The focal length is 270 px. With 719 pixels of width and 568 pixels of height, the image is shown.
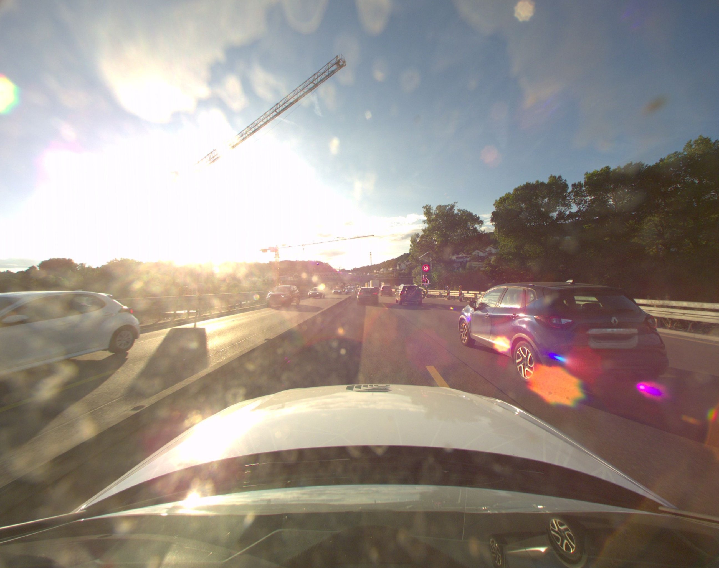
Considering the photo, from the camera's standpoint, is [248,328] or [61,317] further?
[248,328]

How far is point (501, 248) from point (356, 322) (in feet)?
229

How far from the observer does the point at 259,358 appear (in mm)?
4166

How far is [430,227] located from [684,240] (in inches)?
1703

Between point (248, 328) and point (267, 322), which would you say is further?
point (267, 322)

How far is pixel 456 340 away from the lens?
7.18 meters

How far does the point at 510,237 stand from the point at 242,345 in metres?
71.2

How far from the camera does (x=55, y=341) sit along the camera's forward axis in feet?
16.2

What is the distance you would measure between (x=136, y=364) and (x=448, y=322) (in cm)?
966

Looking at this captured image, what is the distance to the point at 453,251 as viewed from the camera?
219 feet

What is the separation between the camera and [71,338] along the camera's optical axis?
521 cm

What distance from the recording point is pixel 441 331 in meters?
8.70

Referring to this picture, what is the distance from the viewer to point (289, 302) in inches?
813

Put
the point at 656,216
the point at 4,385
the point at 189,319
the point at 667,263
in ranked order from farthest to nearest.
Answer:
the point at 656,216
the point at 667,263
the point at 189,319
the point at 4,385

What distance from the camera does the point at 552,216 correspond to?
54.7 metres

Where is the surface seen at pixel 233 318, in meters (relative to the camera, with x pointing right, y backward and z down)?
(-6.26, -12.87, 1.72)

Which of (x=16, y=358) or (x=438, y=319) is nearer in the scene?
(x=16, y=358)

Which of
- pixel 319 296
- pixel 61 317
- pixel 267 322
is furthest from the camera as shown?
pixel 319 296

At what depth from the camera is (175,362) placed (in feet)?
17.8

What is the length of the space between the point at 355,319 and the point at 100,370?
837 centimetres

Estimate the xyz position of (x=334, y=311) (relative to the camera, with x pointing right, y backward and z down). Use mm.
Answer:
(-1460, -12992, 1385)

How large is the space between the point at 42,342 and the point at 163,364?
6.07 feet

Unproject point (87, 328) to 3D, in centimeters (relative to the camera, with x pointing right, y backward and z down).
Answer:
(-567, -551, 93)
